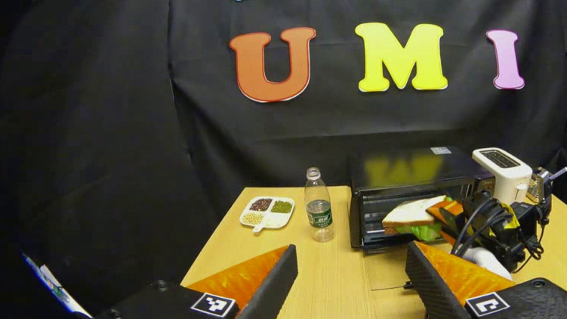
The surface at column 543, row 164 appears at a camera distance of 58.8cm.
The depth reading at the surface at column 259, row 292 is 9.7cm.
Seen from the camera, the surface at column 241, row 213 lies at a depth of 72.8cm.
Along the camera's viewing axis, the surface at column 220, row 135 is 88.3cm out.
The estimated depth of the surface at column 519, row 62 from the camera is 52.0cm.
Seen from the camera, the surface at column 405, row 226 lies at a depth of 38.8cm.
